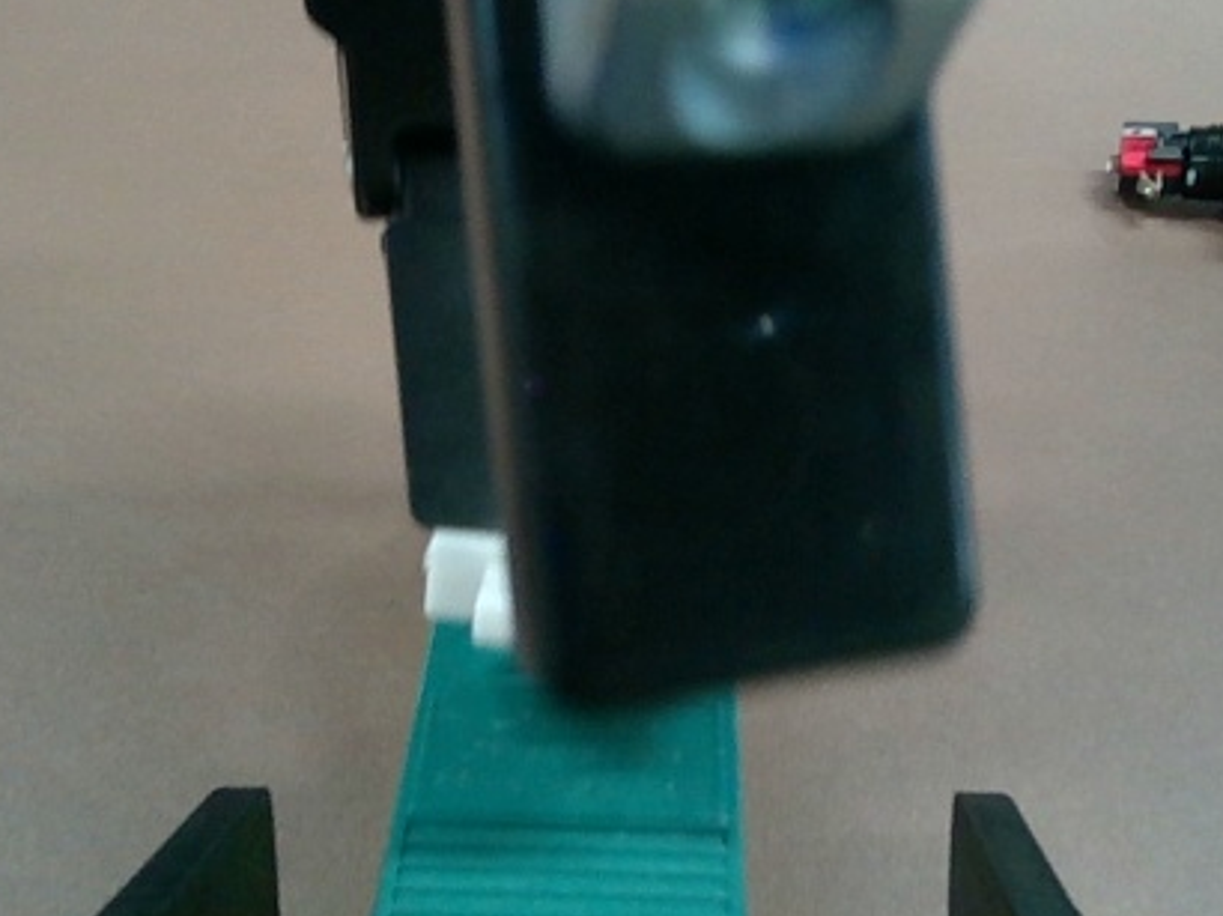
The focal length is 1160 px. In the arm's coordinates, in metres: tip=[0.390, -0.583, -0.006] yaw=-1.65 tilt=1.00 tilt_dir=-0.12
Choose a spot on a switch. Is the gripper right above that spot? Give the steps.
Switch: at (562, 914)
Going straight down, the gripper lands at: (613, 858)
Gap right in the picture ≈ -0.005 m
Gap up in the picture ≈ -0.022 m
Picture right, in the arm's axes = (cos(yaw), sin(yaw)) = (cos(-1.65), sin(-1.65)) = (-0.079, -0.997)
Picture up, in the arm's axes = (-sin(yaw), cos(yaw)) = (0.997, -0.079)
Move = gap right × picture right + gap up × picture up = -0.005 × (-0.079, -0.997) + (-0.022) × (0.997, -0.079) = (-0.022, 0.007) m
Goal = tip + move = (0.390, -0.583) + (-0.022, 0.007) = (0.368, -0.576) m
Length of the move = √((-0.022)² + 0.007²) = 0.023 m
Lined up (within 0.02 m)? 0.023 ≥ 0.02, so no
